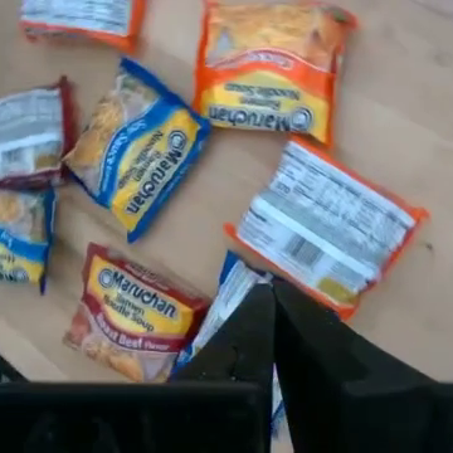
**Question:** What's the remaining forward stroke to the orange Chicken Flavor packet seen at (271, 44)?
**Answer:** About 10.7 in.

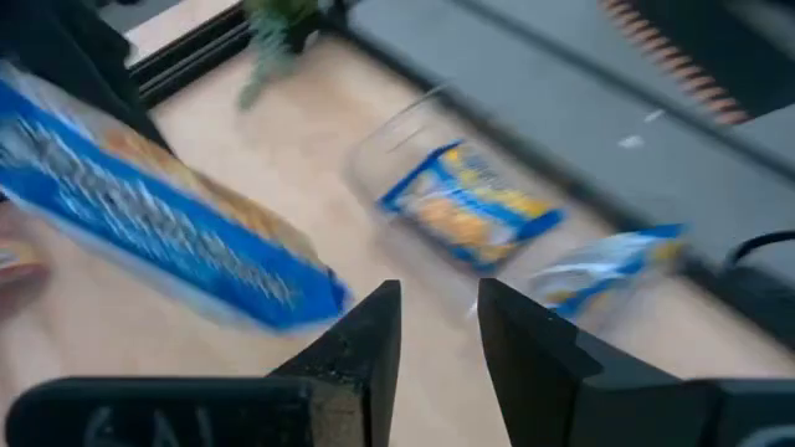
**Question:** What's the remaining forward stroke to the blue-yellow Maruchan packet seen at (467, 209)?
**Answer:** About 10.9 in.

